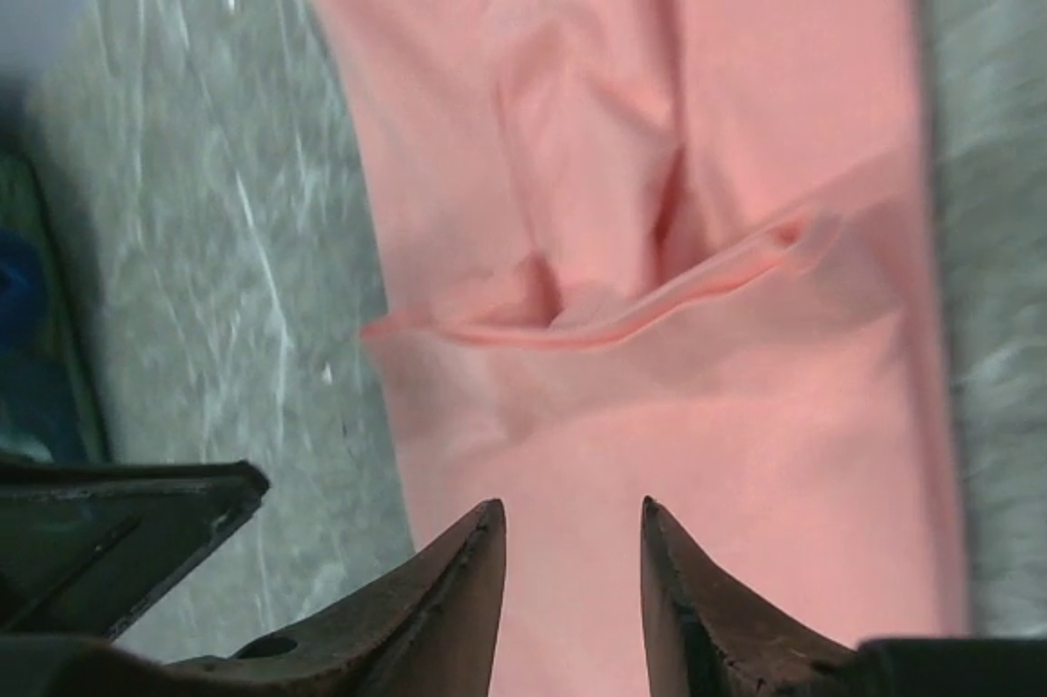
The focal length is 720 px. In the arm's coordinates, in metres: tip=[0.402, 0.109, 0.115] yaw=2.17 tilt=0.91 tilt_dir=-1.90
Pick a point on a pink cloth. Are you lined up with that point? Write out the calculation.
Pink cloth: at (650, 209)
Where the gripper would land if lowered vertically: (778, 442)
Error right in the image ≈ -0.037 m
Error up in the image ≈ 0.072 m
Image right, in the arm's axes = (cos(yaw), sin(yaw)) = (cos(2.17), sin(2.17)) = (-0.564, 0.826)
Image up, in the arm's axes = (-sin(yaw), cos(yaw)) = (-0.826, -0.564)
Move = error right × image right + error up × image up = -0.037 × (-0.564, 0.826) + 0.072 × (-0.826, -0.564) = (-0.039, -0.071) m
New position = tip + move = (0.402, 0.109) + (-0.039, -0.071) = (0.363, 0.038) m
Length of the move = √((-0.039)² + (-0.071)²) = 0.081 m
Lined up (within 0.02 m)? 0.081 ≥ 0.02, so no
